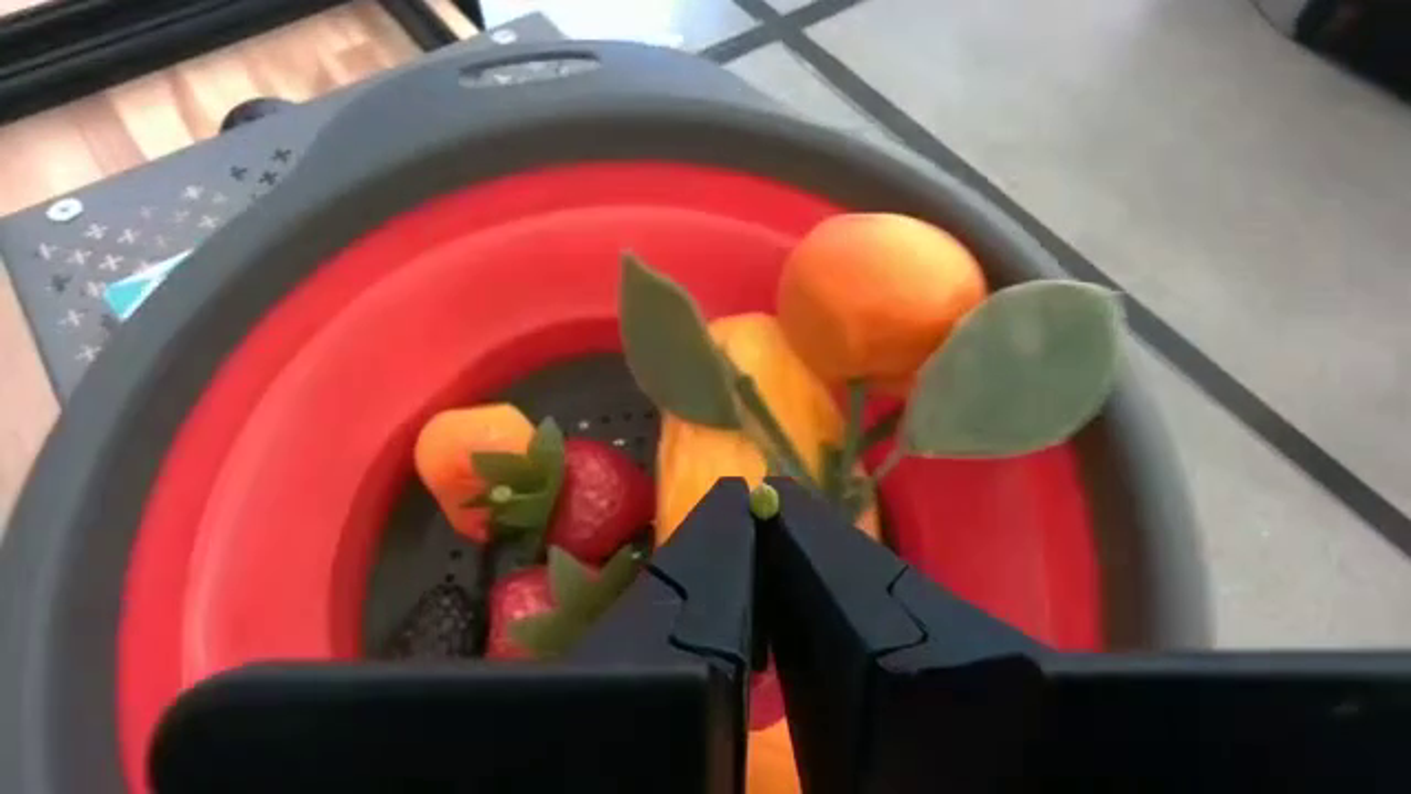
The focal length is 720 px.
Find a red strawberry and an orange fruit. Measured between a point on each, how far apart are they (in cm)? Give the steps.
Red strawberry: pixel (605, 508), depth ≈ 17.1 cm
Orange fruit: pixel (878, 279), depth ≈ 14.0 cm
Offset in the image plane ≈ 7.6 cm
Depth offset = 17.1 − 14.0 = 3.1 cm
Distance = √(offset in the image plane² + depth offset²) = √(7.6² + 3.1²) = 8.2 cm
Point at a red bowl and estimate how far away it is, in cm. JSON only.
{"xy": [464, 298], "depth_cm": 18.2}
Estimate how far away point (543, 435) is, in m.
0.165
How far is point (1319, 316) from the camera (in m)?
1.510
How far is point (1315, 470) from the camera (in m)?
1.334
